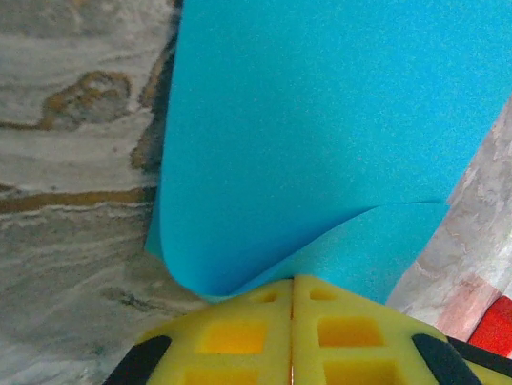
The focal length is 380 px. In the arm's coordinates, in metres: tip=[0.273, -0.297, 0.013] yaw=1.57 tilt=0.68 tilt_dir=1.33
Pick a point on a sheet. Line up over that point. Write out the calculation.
Sheet: at (355, 89)
Spot straight below the gripper: (286, 294)
Gap right in the picture ≈ 0.015 m
Gap up in the picture ≈ 0.051 m
Picture right, in the arm's axes = (cos(yaw), sin(yaw)) = (cos(1.57), sin(1.57)) = (0.001, 1.000)
Picture up, in the arm's axes = (-sin(yaw), cos(yaw)) = (-1.000, 0.001)
Move = gap right * picture right + gap up * picture up = 0.015 * (0.001, 1.000) + 0.051 * (-1.000, 0.001) = (-0.051, 0.015) m
New position = tip + move = (0.273, -0.297) + (-0.051, 0.015) = (0.222, -0.282) m
Length of the move = sqrt((-0.051)^2 + 0.015^2) = 0.053 m
Already lined up (within 0.02 m)? 0.053 >= 0.02, so no
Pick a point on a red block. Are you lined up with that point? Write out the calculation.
Red block: at (500, 326)
Spot straight below the gripper: (286, 294)
Gap right in the picture ≈ 0.215 m
Gap up in the picture ≈ -0.215 m
Picture right, in the arm's axes = (cos(yaw), sin(yaw)) = (cos(1.57), sin(1.57)) = (0.001, 1.000)
Picture up, in the arm's axes = (-sin(yaw), cos(yaw)) = (-1.000, 0.001)
Move = gap right * picture right + gap up * picture up = 0.215 * (0.001, 1.000) + (-0.215) * (-1.000, 0.001) = (0.215, 0.215) m
New position = tip + move = (0.273, -0.297) + (0.215, 0.215) = (0.488, -0.082) m
Length of the move = sqrt(0.215^2 + 0.215^2) = 0.304 m
Lined up (within 0.02 m)? 0.304 >= 0.02, so no
